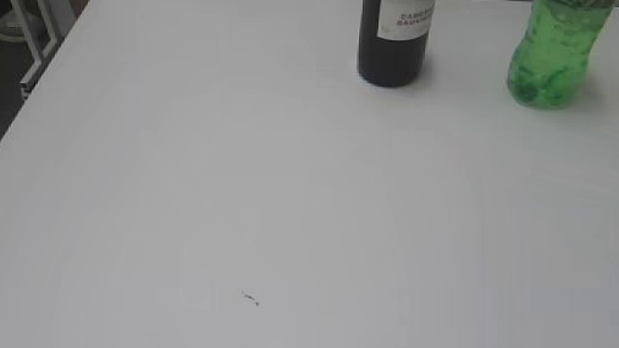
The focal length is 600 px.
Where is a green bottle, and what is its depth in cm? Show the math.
Location: (571, 5)
Edges: (530, 21), (591, 46)
Span in pixels = sqrt((591 - 530)^2 + (46 - 21)^2) = 66 px
Physical span: about 4.9 cm
Distance = focal length * physical span / span in pixels = 600 * 4.9 / 66 = 44.5 cm
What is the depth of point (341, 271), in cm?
38.5
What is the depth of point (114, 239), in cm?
39.2
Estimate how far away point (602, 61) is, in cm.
55.4
